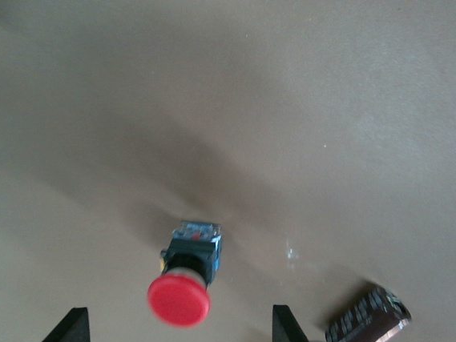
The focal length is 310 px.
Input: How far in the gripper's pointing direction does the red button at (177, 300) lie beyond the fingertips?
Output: 2.0 centimeters
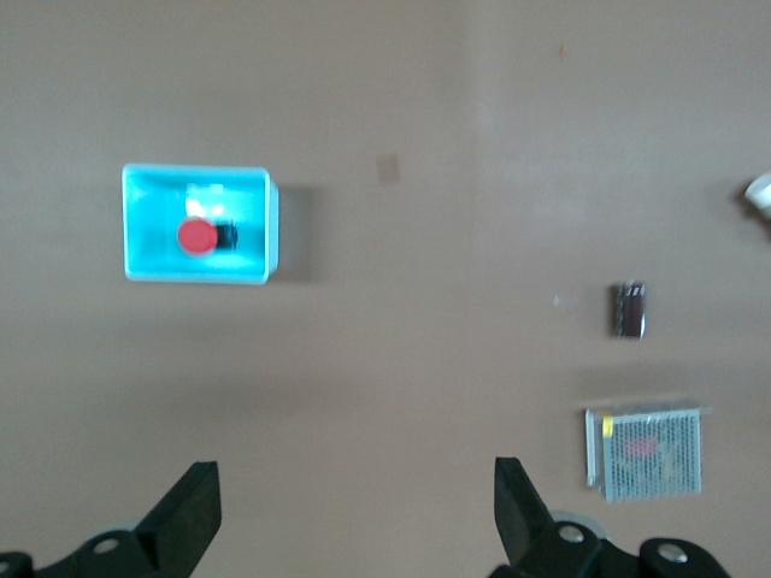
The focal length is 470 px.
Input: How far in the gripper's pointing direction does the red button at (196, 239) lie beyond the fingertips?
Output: 29.3 centimeters
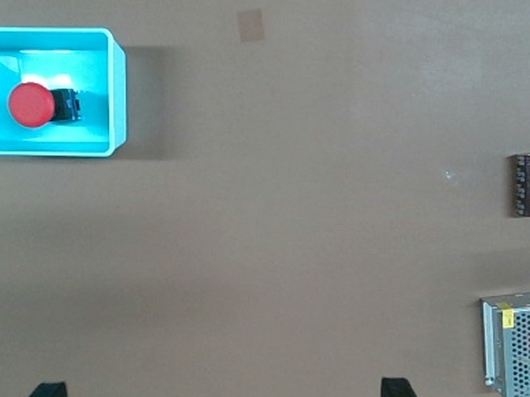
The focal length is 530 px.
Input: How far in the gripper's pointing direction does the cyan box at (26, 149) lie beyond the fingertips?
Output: 31.7 centimeters
